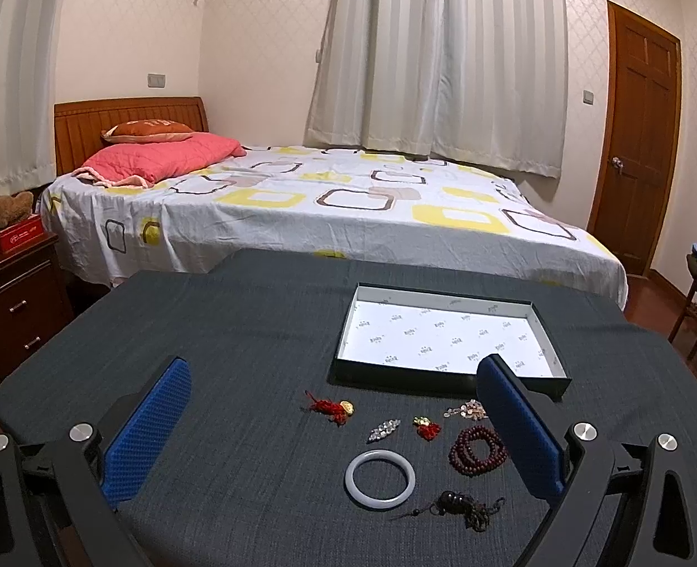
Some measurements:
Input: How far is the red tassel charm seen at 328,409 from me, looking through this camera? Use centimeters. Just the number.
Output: 38.3
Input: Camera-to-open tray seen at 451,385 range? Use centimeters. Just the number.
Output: 41.4
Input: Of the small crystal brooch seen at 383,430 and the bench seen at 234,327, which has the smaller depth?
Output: small crystal brooch
